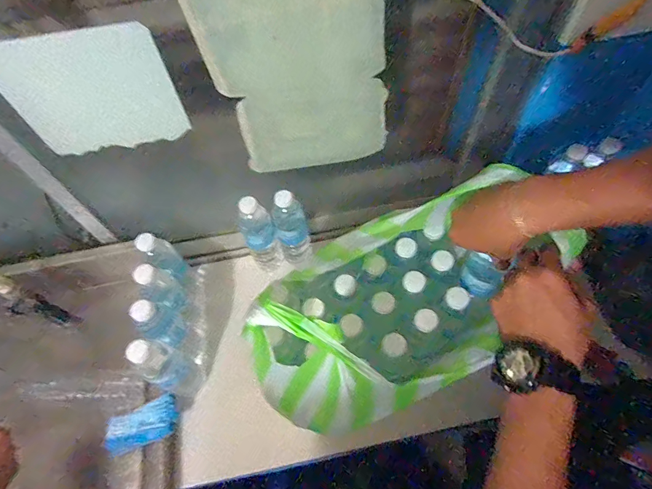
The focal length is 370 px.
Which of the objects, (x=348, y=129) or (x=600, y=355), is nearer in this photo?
(x=600, y=355)

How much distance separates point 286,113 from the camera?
56.6 centimetres

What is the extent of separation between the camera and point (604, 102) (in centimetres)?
58.3

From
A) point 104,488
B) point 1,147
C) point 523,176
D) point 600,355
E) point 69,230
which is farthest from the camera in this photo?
point 69,230

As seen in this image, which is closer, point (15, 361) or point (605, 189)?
point (605, 189)

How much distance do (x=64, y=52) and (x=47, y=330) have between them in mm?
498

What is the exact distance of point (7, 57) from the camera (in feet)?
1.408

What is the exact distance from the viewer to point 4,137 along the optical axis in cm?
49.7

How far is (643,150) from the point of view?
61.4 centimetres

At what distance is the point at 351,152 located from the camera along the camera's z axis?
658 millimetres

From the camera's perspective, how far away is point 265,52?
48.2 cm

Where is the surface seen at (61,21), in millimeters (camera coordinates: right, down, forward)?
(-445, -376, 630)

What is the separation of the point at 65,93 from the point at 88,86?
31mm

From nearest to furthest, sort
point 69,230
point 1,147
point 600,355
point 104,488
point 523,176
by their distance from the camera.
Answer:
1. point 600,355
2. point 523,176
3. point 1,147
4. point 104,488
5. point 69,230

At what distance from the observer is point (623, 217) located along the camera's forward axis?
1.082 feet

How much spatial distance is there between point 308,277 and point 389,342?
0.478 ft

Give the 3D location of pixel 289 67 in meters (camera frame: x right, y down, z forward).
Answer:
(-0.050, -0.240, 0.506)

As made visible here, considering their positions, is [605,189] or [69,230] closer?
[605,189]

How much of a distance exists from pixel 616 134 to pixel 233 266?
2.404 ft

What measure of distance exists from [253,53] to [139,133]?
0.676ft

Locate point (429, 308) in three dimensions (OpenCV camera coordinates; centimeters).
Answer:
(15.1, 9.4, 54.8)

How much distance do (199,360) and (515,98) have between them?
2.441 feet

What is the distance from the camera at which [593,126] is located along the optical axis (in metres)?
0.623
